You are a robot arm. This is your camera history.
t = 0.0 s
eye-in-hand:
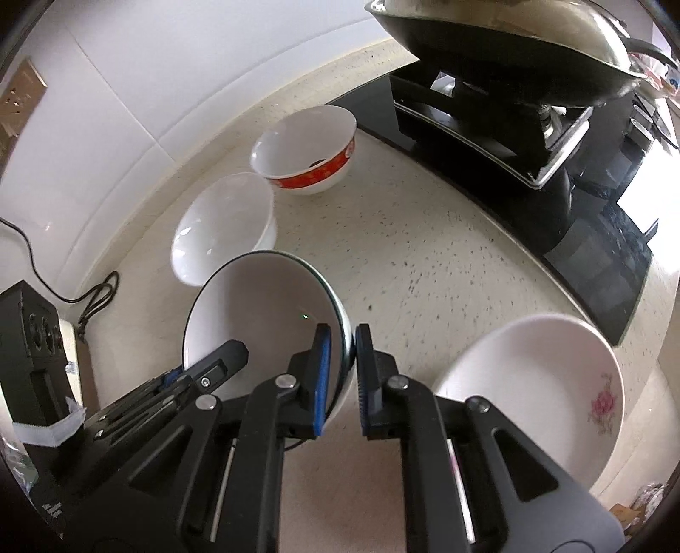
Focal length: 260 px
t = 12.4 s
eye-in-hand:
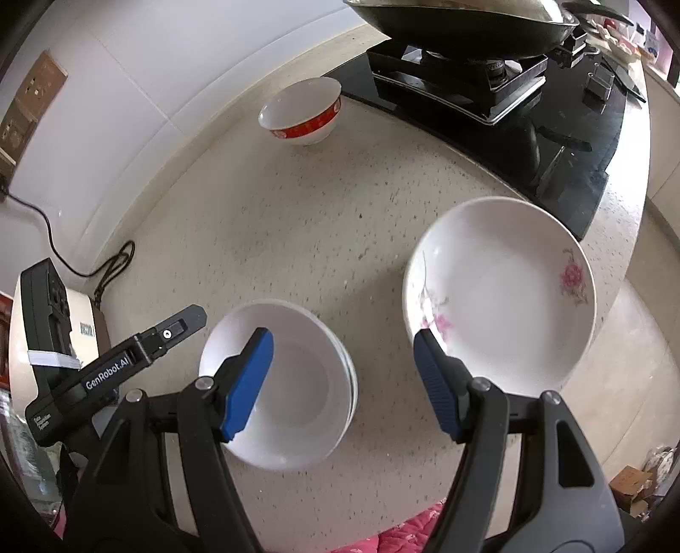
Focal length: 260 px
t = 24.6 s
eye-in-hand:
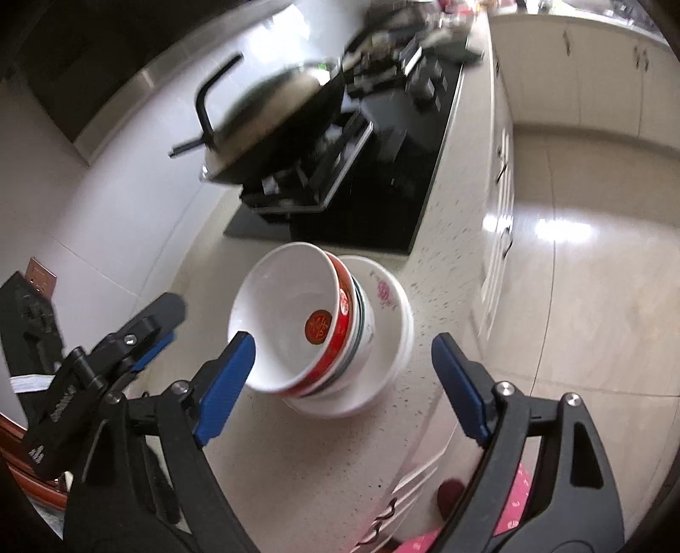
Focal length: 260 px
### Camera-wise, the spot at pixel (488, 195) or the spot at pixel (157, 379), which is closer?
spot at pixel (488, 195)

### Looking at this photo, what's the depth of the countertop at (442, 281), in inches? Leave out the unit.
8.7

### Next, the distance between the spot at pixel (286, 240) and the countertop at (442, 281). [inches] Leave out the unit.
9.0

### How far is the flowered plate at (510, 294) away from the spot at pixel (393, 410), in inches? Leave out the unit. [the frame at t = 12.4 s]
5.2

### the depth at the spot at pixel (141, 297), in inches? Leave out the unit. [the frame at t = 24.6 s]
18.0

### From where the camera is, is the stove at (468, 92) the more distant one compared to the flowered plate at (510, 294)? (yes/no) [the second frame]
Yes

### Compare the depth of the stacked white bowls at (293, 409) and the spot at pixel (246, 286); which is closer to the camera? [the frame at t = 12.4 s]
stacked white bowls at (293, 409)

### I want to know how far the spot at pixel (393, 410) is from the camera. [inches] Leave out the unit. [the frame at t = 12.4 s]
7.1

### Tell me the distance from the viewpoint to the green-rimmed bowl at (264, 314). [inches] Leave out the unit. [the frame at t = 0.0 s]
6.2

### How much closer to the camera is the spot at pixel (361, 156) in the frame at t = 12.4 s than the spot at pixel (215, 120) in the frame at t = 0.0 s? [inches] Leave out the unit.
2.5

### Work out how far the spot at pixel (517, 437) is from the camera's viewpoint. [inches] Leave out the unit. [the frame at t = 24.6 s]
1.9

